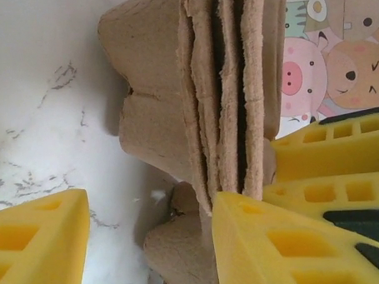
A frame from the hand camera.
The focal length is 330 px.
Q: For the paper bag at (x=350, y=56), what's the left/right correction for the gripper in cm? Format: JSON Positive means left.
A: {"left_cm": -14.9}
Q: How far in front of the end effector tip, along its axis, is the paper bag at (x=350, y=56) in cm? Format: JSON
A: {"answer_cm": 16.6}
